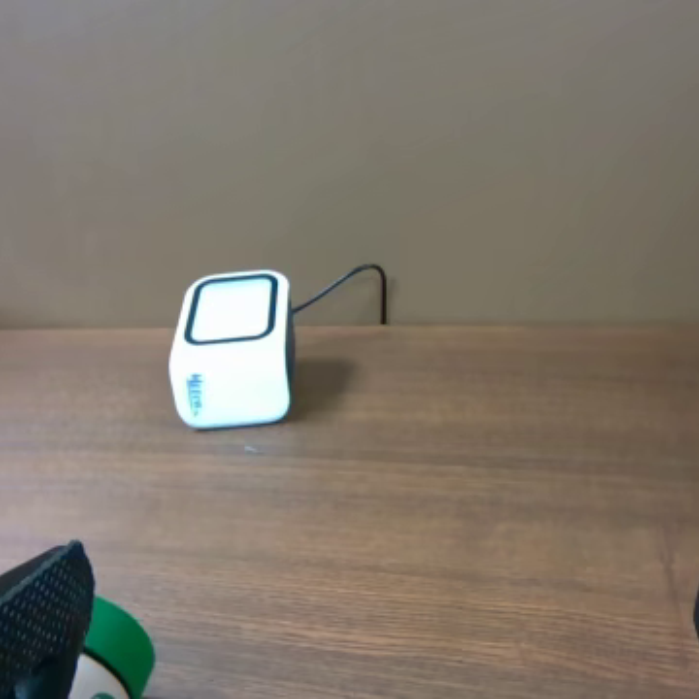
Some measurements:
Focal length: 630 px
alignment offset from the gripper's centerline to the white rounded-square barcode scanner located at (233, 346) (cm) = 13 left, 13 down
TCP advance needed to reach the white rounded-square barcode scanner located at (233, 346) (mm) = 367
